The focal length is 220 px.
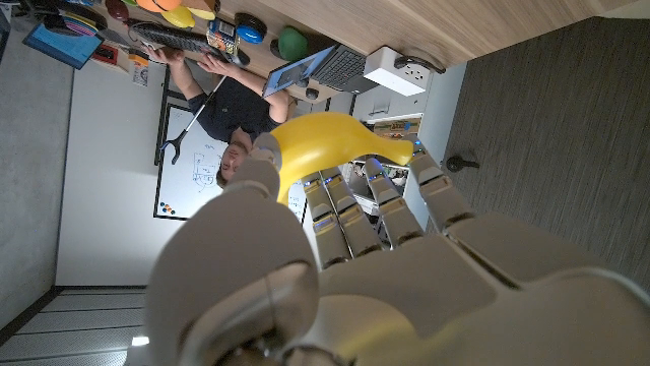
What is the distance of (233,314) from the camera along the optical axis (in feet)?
0.144

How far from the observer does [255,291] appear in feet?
0.148

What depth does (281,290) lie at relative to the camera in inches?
1.82

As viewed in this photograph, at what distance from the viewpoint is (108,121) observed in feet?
5.721

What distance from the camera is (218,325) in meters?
0.043

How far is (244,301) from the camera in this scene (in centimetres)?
4.4

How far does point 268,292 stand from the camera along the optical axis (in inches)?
1.80

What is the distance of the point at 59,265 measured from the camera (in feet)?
5.870
